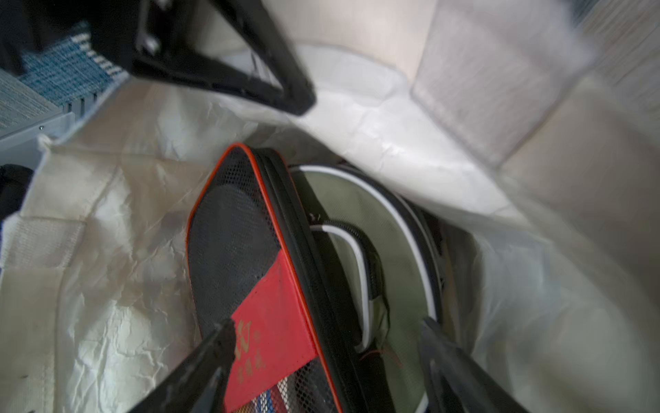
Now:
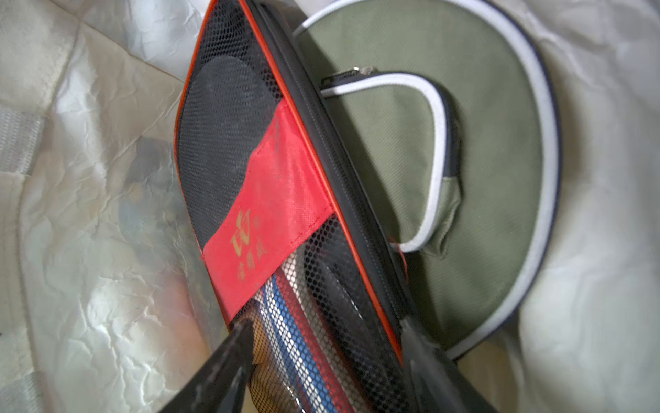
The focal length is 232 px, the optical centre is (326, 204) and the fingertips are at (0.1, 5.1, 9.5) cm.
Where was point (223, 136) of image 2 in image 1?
[230, 249]
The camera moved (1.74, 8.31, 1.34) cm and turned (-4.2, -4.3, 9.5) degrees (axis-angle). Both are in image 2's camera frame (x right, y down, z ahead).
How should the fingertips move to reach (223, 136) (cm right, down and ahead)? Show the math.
In image 1: (230, 249)
Lens distortion: small
With the camera's turn undone = (230, 249) rotated by (4.2, 4.3, -9.5) degrees = (258, 244)
Shift in y = 244 − 136 = 108 px
Pixels from centre = 244 − 204 = 40 px
Depth = (focal length × move down − pixels from centre × move ahead) / shift = (232 × 8.31 − 40 × 1.34) / 108 = (1927.92 − 53.6) / 108 = 1874.32 / 108 = 17.4 cm
Right of the camera ≈ -7.7 cm
Down from the camera ≈ -4.7 cm
From the fingertips = (right, down, depth) − fingertips = (-7.7, -4.7, 17.4) − (0.1, 5.1, 9.5) = (-7.8, -9.8, 7.9) cm
Between the fingers? no
